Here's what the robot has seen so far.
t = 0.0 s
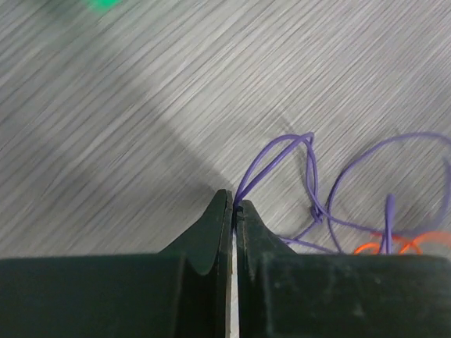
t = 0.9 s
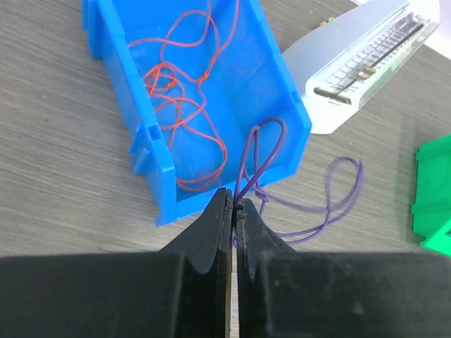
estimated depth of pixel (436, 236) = 0.430 m.
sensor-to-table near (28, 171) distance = 0.320 m.
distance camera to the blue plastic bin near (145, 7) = 0.354 m.
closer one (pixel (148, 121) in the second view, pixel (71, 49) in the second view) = Pixel (148, 121) in the second view.
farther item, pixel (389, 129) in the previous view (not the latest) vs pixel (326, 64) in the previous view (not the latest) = Pixel (389, 129) in the previous view (not the latest).
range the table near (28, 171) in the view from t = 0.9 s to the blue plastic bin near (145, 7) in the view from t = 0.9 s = 0.201 m.
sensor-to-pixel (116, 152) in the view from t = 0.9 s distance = 0.353 m.
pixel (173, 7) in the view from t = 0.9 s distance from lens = 0.373 m.
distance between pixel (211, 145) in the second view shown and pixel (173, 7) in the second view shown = 0.159 m.
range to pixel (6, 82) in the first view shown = 0.116 m.
